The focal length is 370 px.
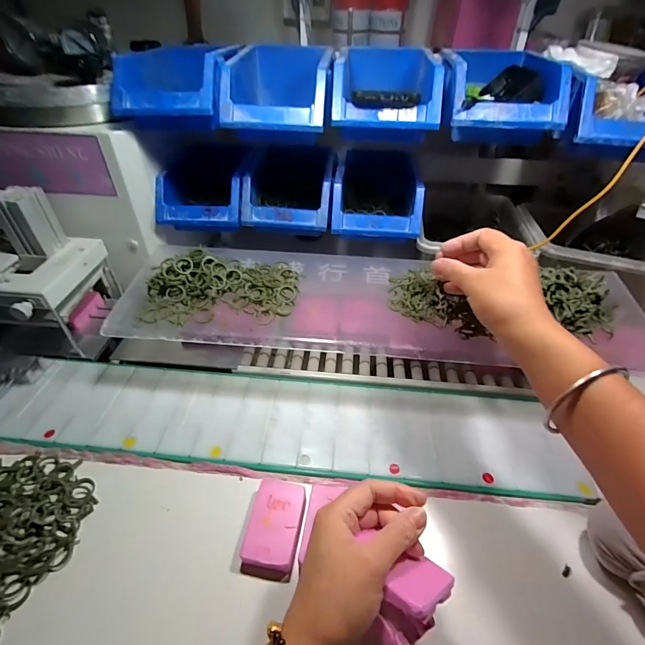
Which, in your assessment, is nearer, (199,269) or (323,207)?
(199,269)

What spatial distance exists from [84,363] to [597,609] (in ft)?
1.968

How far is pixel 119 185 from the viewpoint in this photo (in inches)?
19.21

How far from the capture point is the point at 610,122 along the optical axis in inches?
16.07

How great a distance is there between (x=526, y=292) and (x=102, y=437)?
0.442 meters

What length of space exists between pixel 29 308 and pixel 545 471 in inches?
23.52

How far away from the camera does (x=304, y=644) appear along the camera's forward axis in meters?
0.221

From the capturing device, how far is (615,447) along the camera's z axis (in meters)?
0.231

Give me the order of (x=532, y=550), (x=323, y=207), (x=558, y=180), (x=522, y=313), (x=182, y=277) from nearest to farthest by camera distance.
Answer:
(x=522, y=313) → (x=532, y=550) → (x=182, y=277) → (x=323, y=207) → (x=558, y=180)

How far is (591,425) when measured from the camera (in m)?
0.244

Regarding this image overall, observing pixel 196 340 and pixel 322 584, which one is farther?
pixel 196 340

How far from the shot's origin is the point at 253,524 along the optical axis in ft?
1.106

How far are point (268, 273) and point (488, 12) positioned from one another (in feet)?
1.880

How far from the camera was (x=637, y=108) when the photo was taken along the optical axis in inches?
16.18

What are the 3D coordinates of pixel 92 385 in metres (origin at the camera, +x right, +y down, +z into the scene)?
(-0.282, 0.077, 0.456)

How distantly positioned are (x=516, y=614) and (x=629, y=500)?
0.514 ft

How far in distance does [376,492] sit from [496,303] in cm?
17.9

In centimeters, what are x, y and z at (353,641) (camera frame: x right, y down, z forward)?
(1.9, 19.5, 22.7)

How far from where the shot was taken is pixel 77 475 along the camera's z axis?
14.81 inches

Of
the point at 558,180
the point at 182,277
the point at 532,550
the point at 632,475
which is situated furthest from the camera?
the point at 558,180

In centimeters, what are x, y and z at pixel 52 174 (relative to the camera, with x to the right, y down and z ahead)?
(-34.9, -19.2, 47.9)

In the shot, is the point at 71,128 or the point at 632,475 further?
the point at 71,128

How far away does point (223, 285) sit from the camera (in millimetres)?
436
